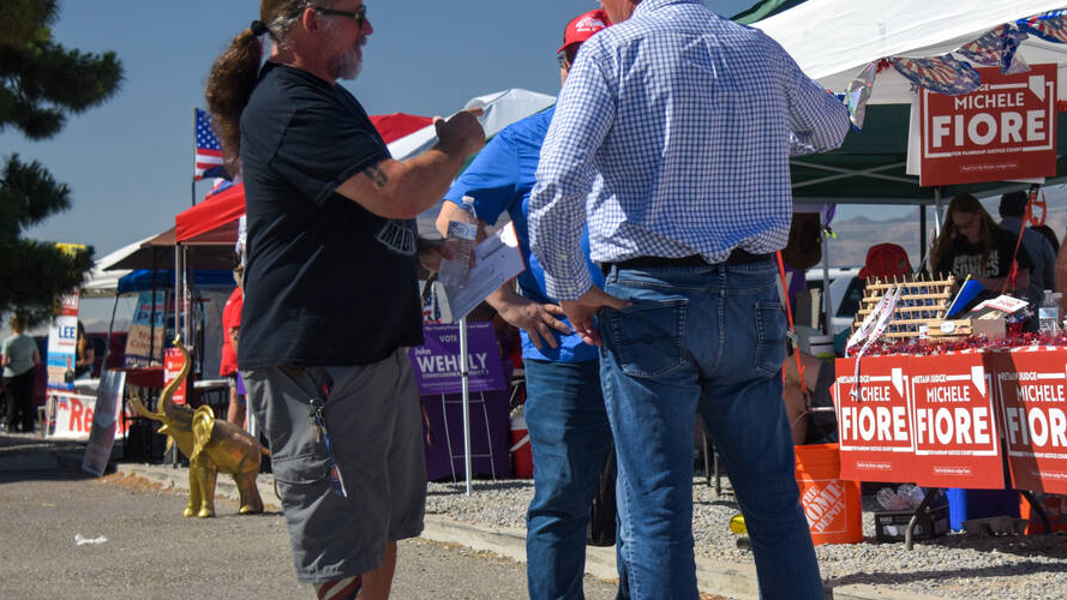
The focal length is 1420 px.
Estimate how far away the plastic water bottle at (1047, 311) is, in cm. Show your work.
Edges: (1048, 290), (1047, 331)
Real size: about 17.8 cm
Size in the image = sqrt((1048 - 1047)^2 + (331 - 290)^2) = 41 px
Distance from the camera = focal length * real size / size in the image = 1420 * 17.8 / 41 = 616.5 cm
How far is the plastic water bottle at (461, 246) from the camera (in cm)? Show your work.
Edges: (467, 196), (453, 286)
Real size: about 26.9 cm
Size in the image = sqrt((467 - 453)^2 + (286 - 196)^2) = 91 px
Distance from the camera = focal length * real size / size in the image = 1420 * 26.9 / 91 = 419.8 cm
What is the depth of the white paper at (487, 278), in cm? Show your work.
Edges: (446, 295), (520, 251)
Real size: about 26.1 cm
Size in the image = sqrt((520 - 446)^2 + (295 - 251)^2) = 86 px
Distance from the camera = focal length * real size / size in the image = 1420 * 26.1 / 86 = 431.0 cm
